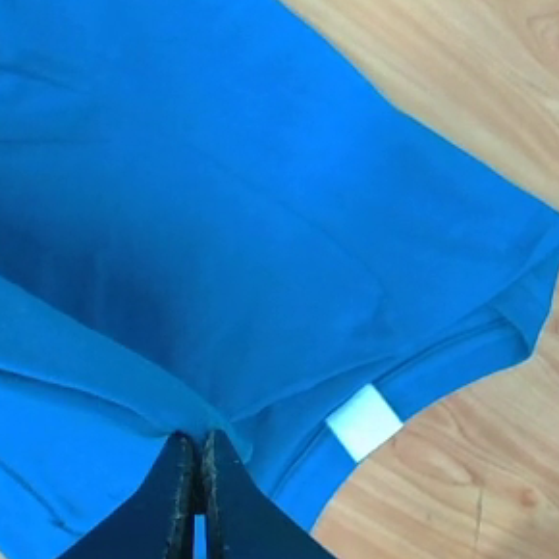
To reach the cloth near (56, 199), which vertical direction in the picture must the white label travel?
up
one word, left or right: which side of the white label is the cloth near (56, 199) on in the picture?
left
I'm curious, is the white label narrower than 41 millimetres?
yep
